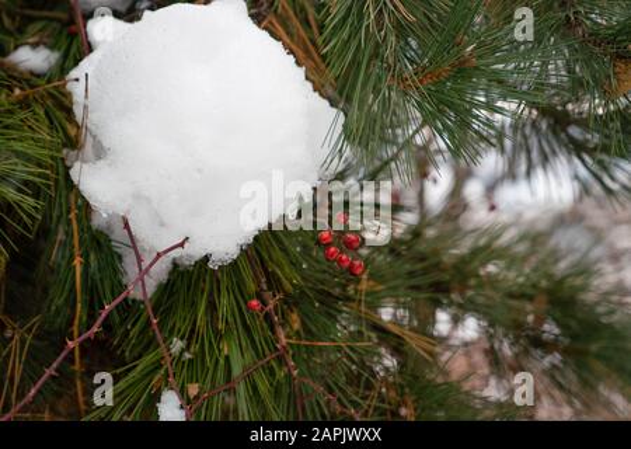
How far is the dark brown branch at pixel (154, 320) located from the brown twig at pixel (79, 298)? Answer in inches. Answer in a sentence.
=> The brown twig at pixel (79, 298) lies at a distance from the dark brown branch at pixel (154, 320) of about 1.9 inches.
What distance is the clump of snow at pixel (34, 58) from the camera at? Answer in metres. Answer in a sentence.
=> The camera is separated from the clump of snow at pixel (34, 58) by 0.670 metres.
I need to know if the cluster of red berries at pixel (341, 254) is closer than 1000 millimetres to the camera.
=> Yep.
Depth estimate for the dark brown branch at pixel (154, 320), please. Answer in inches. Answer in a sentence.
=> The camera sees the dark brown branch at pixel (154, 320) at a depth of 23.5 inches.
